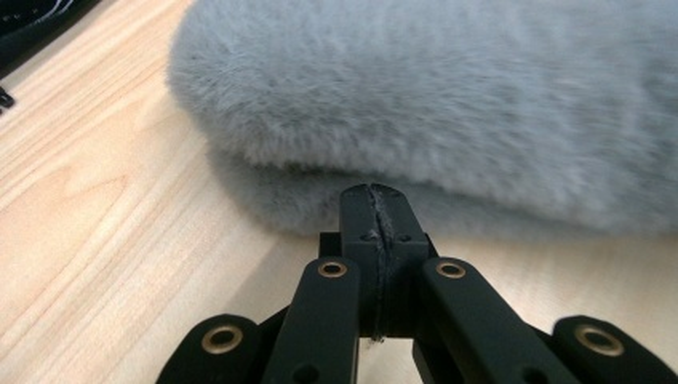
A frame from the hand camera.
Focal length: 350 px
**Question:** What depth would a depth sensor at the camera report for point x=344, y=186? Measure in m.
**Answer:** About 0.109 meters.

**Question:** How far is the grey mittens seen at x=446, y=96 from where the picture was taken? Measure in m.
**Answer:** About 0.092 meters.

**Question:** Depth to point x=239, y=58, please. Measure in m.
**Answer:** About 0.101 meters.

**Question:** how far is point x=360, y=178 from the grey mittens seen at x=446, y=96 in real life
Measure in m.
**Answer:** About 0.034 meters.

**Question:** Distance between point x=224, y=186 and point x=66, y=285 please
Measure in m.
**Answer:** About 0.065 meters.

**Question:** Find the depth of point x=224, y=186. Measure in m.
**Answer:** About 0.138 meters.

**Question:** Checking: how far is point x=501, y=200 from my camera right now? Measure in m.
**Answer:** About 0.098 meters.

**Question:** From the camera's point of view, is point x=39, y=125 more than 0.079 meters away?
**Answer:** Yes.

